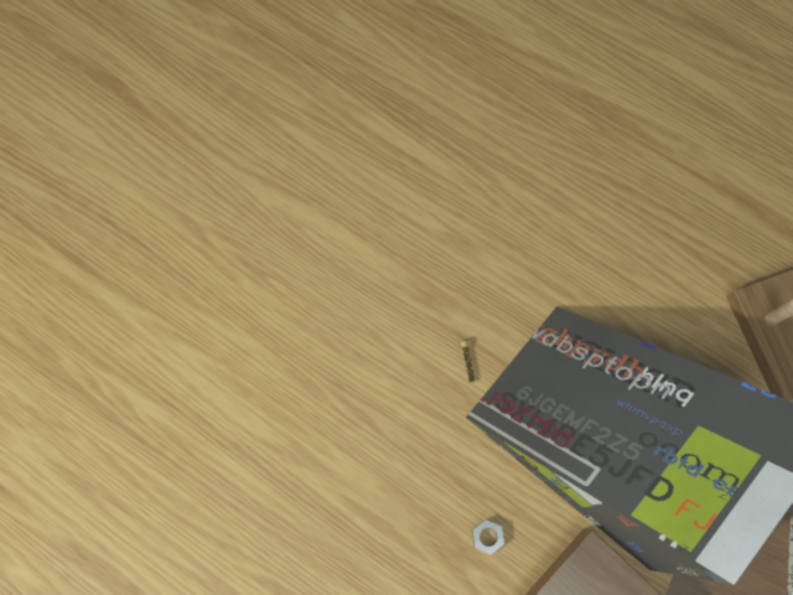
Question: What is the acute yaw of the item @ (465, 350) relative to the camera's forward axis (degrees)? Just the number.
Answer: 11

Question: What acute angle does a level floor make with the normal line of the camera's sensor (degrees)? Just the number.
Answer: 76

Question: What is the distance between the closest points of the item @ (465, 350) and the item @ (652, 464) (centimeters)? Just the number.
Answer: 0.9

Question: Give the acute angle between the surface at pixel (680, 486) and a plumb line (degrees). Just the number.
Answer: 46

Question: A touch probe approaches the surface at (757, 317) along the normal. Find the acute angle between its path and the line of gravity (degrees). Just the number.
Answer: 1

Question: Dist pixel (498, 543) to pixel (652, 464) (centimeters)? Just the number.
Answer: 10.6

